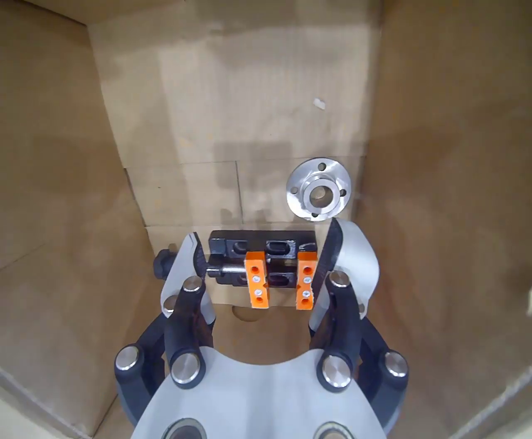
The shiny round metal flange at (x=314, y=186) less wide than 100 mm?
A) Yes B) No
A
